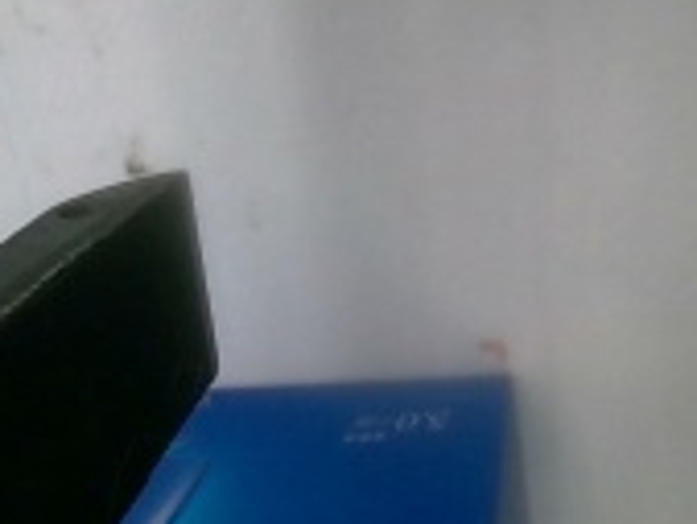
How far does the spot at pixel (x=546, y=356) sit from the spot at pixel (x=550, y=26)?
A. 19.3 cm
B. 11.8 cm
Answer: B
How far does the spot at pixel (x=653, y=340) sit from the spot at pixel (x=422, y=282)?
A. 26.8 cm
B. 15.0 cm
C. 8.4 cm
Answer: C
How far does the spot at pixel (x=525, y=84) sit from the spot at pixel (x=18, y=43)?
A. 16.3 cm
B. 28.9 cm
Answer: A
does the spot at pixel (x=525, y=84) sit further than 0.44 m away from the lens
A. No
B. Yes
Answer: A
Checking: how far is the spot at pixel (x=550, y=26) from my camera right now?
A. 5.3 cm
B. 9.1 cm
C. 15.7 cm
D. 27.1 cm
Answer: D
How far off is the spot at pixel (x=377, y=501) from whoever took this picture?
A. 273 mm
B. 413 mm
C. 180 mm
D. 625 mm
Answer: A
